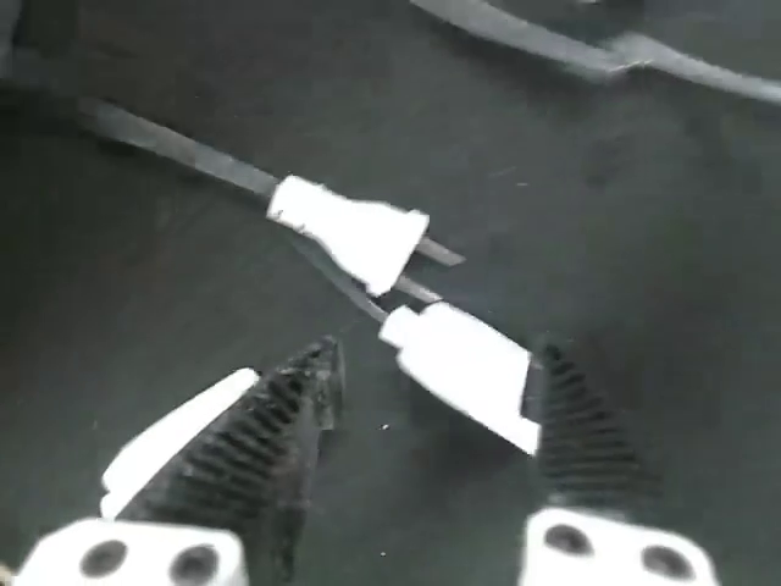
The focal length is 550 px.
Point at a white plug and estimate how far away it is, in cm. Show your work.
Pixel: (370, 238)
Edges: (278, 185), (408, 260)
Size in the image = sqrt((408 - 278)**2 + (260 - 185)**2) = 150 px
Real size ~ 4.0 cm
Depth = focal length * real size / size in the image = 550 * 4.0 / 150 = 14.7 cm
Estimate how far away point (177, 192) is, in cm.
15.2
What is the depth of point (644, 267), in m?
0.168
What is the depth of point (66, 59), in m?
0.142
